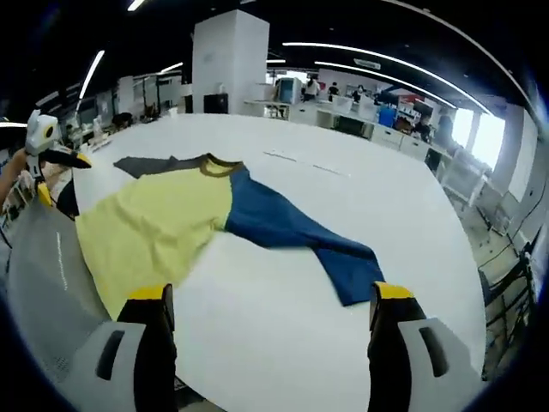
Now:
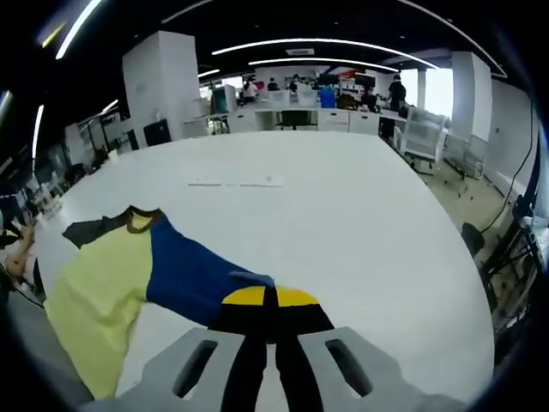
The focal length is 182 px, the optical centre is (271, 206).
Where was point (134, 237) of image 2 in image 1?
[210, 178]
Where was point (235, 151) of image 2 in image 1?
[305, 138]
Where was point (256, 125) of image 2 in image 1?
[314, 123]
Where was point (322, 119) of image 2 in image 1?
[376, 134]
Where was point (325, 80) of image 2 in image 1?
[385, 98]
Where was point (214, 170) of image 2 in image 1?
[288, 148]
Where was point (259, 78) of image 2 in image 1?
[322, 79]
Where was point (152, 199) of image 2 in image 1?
[226, 155]
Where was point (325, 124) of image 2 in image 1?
[378, 139]
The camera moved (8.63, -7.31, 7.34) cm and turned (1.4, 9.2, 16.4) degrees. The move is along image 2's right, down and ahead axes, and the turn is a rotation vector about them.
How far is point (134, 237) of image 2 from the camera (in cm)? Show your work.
Same point in image 1: (210, 178)
Lens distortion: too large to triangulate
Estimated depth ~ 32.3 cm
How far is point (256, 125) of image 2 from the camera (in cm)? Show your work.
Same point in image 1: (314, 123)
Lens distortion: too large to triangulate
Estimated depth ~ 220.4 cm
